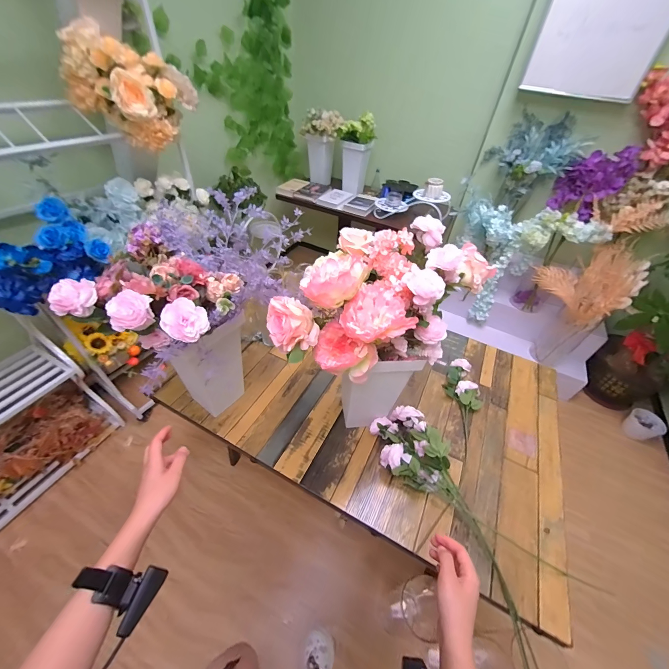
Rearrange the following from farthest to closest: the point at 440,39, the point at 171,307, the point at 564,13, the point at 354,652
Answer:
the point at 440,39 → the point at 564,13 → the point at 354,652 → the point at 171,307

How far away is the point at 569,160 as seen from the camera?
146.1cm

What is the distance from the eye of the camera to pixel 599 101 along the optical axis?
4.455 ft

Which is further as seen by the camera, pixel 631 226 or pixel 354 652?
pixel 631 226

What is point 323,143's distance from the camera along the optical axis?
72.29 inches

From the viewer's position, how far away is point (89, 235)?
106.1cm

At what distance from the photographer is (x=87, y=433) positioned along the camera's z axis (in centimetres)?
130.9

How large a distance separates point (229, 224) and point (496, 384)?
967 mm

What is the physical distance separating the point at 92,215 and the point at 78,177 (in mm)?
130

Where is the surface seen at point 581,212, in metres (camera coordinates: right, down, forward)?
(1.248, -0.617, 1.474)

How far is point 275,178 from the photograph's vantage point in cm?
210.9

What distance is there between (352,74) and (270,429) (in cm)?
206.8

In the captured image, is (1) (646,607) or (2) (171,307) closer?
(2) (171,307)

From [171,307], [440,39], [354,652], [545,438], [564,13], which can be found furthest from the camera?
[440,39]

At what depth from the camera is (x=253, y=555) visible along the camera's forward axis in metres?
1.265

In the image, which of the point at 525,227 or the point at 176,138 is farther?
the point at 525,227

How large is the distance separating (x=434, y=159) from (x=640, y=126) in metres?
0.937

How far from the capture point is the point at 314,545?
4.233 feet

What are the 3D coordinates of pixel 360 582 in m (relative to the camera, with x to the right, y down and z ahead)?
(0.106, 1.010, 1.189)

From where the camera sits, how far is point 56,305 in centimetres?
47.4

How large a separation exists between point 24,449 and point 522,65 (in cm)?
278.8

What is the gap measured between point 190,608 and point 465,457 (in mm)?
1238

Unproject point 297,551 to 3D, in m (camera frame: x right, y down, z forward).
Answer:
(-0.162, 0.949, 1.280)
